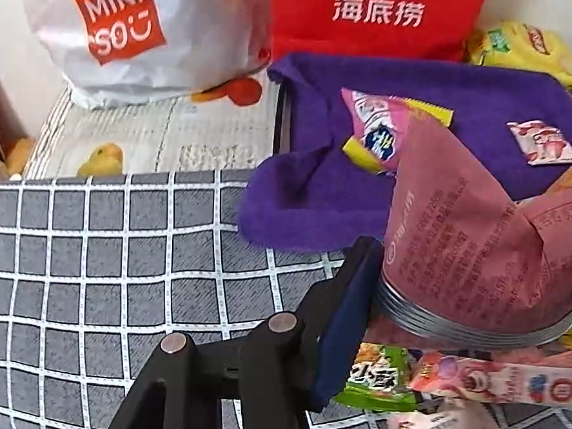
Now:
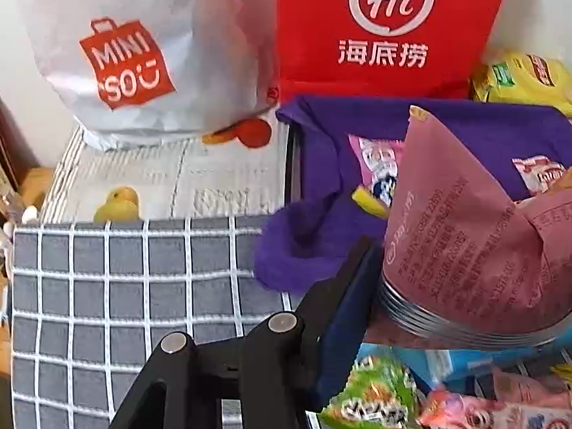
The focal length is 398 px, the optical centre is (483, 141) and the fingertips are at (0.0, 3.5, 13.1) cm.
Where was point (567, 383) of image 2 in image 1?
[568, 347]
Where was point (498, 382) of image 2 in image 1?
[496, 349]
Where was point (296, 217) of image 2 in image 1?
[284, 169]
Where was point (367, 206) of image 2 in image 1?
[358, 159]
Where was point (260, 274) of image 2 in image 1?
[244, 229]
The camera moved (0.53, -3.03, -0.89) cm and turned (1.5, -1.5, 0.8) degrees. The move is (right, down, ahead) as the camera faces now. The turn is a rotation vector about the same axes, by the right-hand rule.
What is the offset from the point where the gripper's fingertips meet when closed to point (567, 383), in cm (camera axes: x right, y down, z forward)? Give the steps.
Same point in image 1: (568, 347)
Lens distortion: too large to triangulate
Depth ~ 26.2 cm
Right of the camera ~ 6.5 cm
Down from the camera ~ 18.7 cm
From the fingertips = (right, down, depth) - fingertips = (6.5, 18.7, 26.2) - (0.0, 3.5, 13.1) = (6.5, 15.2, 13.1) cm
Between the fingers? no
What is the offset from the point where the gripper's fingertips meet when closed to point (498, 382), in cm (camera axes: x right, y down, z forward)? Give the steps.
Same point in image 1: (496, 349)
Lens distortion: too large to triangulate
Depth ~ 25.4 cm
Right of the camera ~ 1.1 cm
Down from the camera ~ 17.7 cm
From the fingertips = (right, down, depth) - fingertips = (1.1, 17.7, 25.4) - (0.0, 3.5, 13.1) = (1.1, 14.2, 12.3) cm
Between the fingers? no
